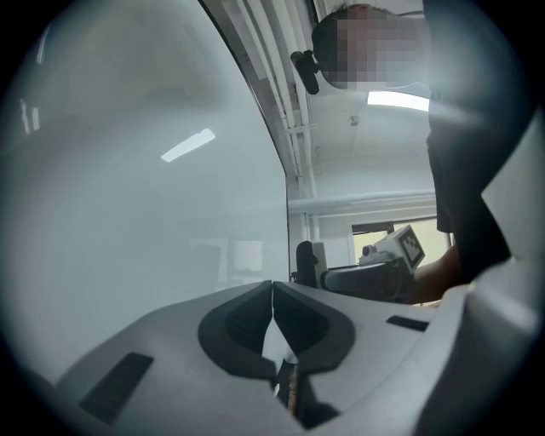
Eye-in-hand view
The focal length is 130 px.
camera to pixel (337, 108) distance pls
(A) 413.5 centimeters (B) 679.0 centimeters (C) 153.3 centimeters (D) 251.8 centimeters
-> C
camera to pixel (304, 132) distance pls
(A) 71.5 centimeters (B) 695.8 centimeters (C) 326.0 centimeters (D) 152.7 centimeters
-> D
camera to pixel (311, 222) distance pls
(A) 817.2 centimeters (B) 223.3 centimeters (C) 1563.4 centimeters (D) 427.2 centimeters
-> B
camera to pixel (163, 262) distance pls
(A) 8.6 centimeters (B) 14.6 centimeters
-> A
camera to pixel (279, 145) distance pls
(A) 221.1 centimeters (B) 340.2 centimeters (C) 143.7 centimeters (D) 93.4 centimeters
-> A
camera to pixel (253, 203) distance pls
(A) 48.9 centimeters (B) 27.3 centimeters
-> B
